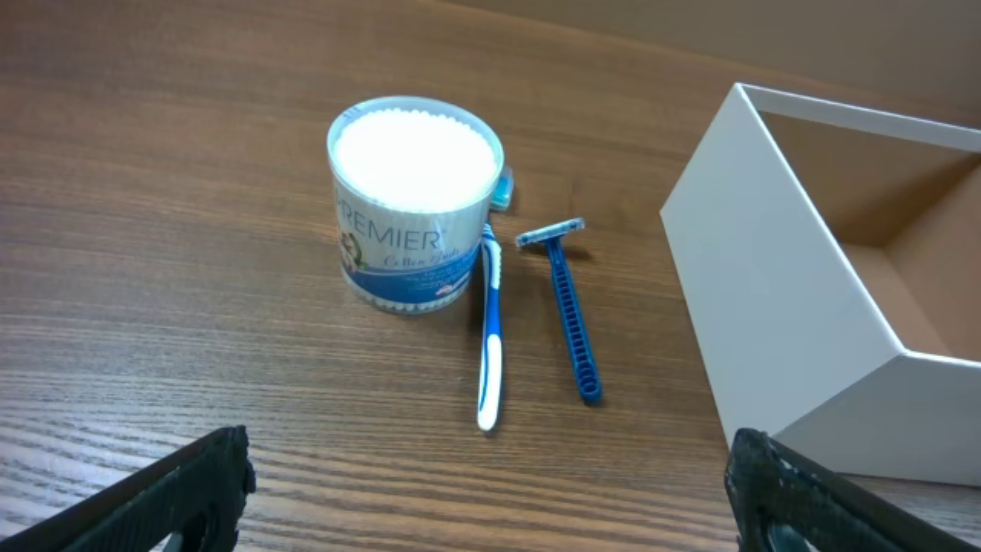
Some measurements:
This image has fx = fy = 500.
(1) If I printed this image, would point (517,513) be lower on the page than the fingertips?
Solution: Yes.
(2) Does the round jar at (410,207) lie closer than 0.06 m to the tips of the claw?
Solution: No
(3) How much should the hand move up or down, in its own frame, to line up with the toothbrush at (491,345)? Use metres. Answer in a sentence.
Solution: The up/down move of the end effector in its own frame that lines it up with the toothbrush at (491,345) is 0.066 m down.
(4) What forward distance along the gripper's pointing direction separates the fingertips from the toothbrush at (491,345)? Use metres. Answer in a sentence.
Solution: Ignoring sideways offset, the toothbrush at (491,345) is ahead of the fingertips along the approach axis by 0.134 m.
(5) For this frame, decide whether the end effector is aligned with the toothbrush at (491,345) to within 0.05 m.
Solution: No
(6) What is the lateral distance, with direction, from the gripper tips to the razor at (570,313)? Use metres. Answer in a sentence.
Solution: With respect to the gripper tips, the lateral displacement of the razor at (570,313) is 0.043 m right.
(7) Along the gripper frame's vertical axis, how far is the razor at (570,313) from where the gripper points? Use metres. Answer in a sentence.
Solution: The TCP, moving up or down in the end effector's frame to center on the razor at (570,313), needs to go 0.065 m down.
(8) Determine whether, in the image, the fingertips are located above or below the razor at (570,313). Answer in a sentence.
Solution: In the image, the fingertips are below the razor at (570,313).
